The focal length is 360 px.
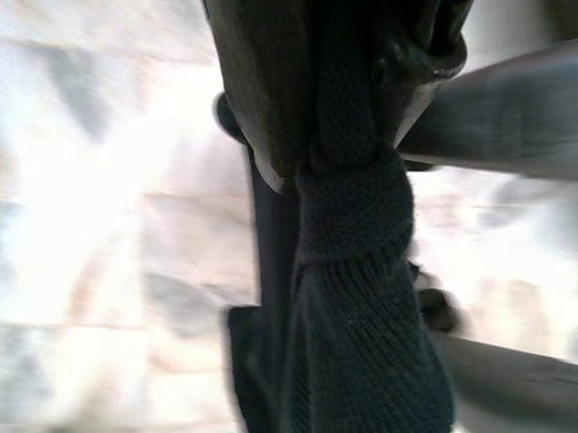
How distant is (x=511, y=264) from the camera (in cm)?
81.3

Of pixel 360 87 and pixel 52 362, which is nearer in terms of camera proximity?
pixel 360 87

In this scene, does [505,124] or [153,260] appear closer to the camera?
[505,124]

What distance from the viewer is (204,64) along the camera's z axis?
690mm

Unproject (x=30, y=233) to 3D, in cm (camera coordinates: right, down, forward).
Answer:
(-54.0, 2.2, 74.9)

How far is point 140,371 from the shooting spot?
2.689 feet

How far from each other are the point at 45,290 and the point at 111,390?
271 mm

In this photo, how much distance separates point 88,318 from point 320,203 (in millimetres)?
879

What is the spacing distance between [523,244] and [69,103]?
0.99 metres

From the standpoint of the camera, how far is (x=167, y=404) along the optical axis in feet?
2.77

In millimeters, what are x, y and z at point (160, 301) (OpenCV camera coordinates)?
(-280, 173, 788)

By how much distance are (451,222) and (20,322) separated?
0.96m

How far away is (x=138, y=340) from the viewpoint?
80.3 centimetres

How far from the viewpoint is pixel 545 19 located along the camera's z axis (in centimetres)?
83.2

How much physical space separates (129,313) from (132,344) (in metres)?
0.07

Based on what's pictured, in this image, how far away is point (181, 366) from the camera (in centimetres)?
82.5

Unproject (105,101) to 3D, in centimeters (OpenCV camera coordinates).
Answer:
(-34.8, -23.0, 68.1)

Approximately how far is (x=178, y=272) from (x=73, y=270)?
8.74 inches

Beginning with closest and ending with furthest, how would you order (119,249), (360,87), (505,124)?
(360,87)
(505,124)
(119,249)

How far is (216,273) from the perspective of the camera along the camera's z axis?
0.79 meters

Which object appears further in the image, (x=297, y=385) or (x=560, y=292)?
(x=560, y=292)

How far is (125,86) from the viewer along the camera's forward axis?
67.8 cm

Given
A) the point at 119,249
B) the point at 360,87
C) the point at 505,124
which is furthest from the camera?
the point at 119,249
